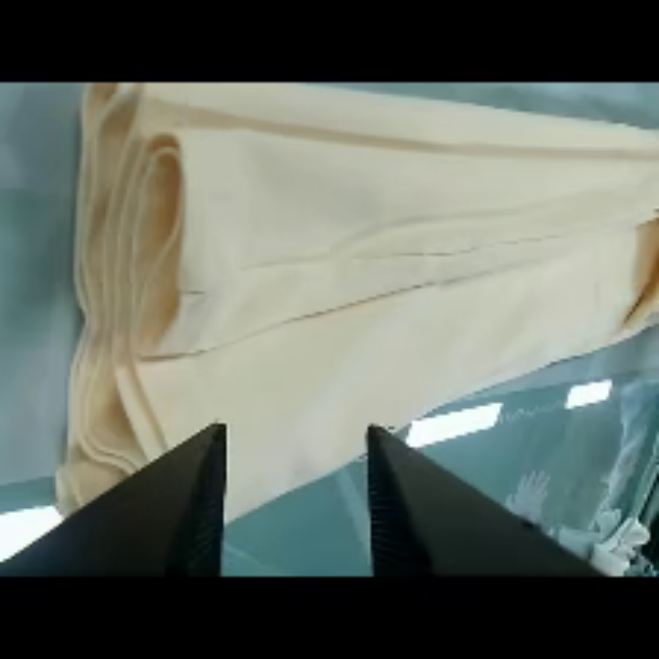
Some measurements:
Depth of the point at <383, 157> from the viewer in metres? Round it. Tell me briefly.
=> Roughly 0.27 m.
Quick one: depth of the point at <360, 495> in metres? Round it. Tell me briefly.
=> 0.35 m.
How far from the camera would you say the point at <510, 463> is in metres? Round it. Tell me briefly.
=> Close to 0.49 m.
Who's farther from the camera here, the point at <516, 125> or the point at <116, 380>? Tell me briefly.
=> I think the point at <516, 125>.
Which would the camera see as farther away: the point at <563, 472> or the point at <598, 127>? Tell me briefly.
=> The point at <563, 472>, it's more distant.
